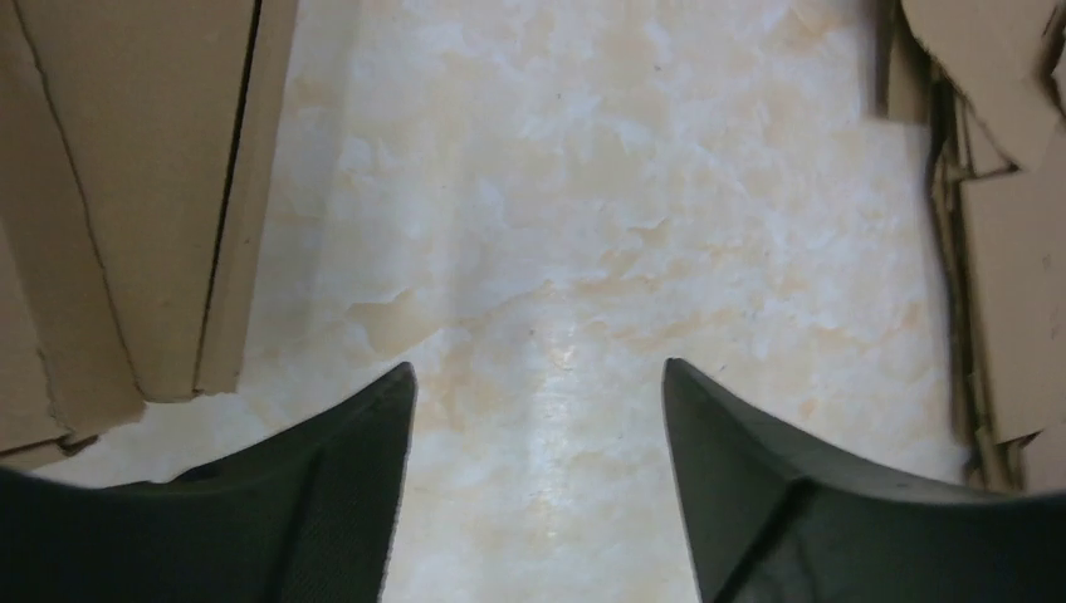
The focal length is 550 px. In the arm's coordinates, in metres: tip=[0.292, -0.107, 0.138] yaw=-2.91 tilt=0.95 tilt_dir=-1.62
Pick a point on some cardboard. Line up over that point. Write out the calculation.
Cardboard: at (1012, 204)
Spot straight below the gripper: (452, 348)
Error right in the image ≈ 0.372 m
Error up in the image ≈ 0.091 m
Image right, in the arm's axes = (cos(yaw), sin(yaw)) = (cos(-2.91), sin(-2.91)) = (-0.973, -0.230)
Image up, in the arm's axes = (-sin(yaw), cos(yaw)) = (0.230, -0.973)
Move = error right × image right + error up × image up = 0.372 × (-0.973, -0.230) + 0.091 × (0.230, -0.973) = (-0.341, -0.174) m
Target = tip + move = (0.292, -0.107) + (-0.341, -0.174) = (-0.049, -0.281) m
Length of the move = √((-0.341)² + (-0.174)²) = 0.383 m
Lined up to begin with (within 0.02 m)? 0.383 ≥ 0.02, so no
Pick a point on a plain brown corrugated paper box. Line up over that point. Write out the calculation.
Plain brown corrugated paper box: at (165, 69)
Spot straight below the gripper: (452, 348)
Error right in the image ≈ -0.104 m
Error up in the image ≈ 0.093 m
Image right, in the arm's axes = (cos(yaw), sin(yaw)) = (cos(-2.91), sin(-2.91)) = (-0.973, -0.230)
Image up, in the arm's axes = (-sin(yaw), cos(yaw)) = (0.230, -0.973)
Move = error right × image right + error up × image up = -0.104 × (-0.973, -0.230) + 0.093 × (0.230, -0.973) = (0.123, -0.067) m
Target = tip + move = (0.292, -0.107) + (0.123, -0.067) = (0.415, -0.174) m
Length of the move = √(0.123² + (-0.067)²) = 0.140 m
Lined up to begin with (within 0.02 m)? 0.140 ≥ 0.02, so no
